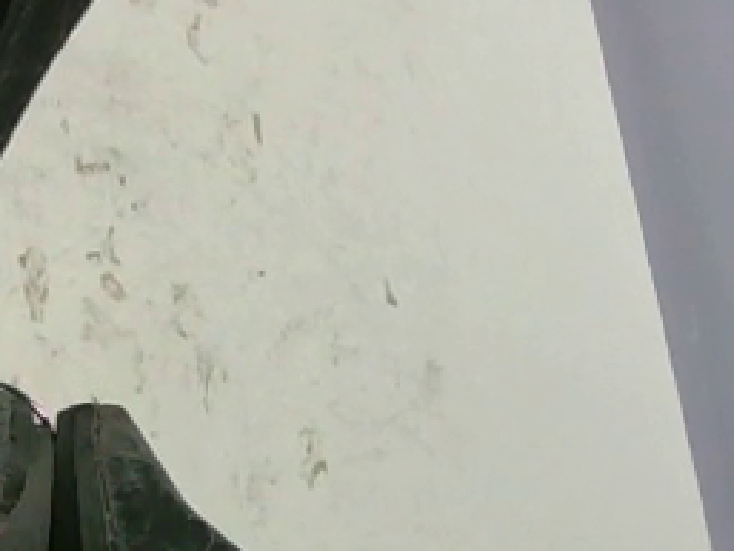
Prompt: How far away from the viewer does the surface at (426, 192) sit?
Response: 56cm

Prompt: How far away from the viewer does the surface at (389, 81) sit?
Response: 56cm

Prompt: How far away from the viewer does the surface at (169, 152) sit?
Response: 42cm

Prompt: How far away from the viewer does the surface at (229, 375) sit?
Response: 41cm

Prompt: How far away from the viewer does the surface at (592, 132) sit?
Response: 73cm

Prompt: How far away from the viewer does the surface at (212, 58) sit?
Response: 45cm

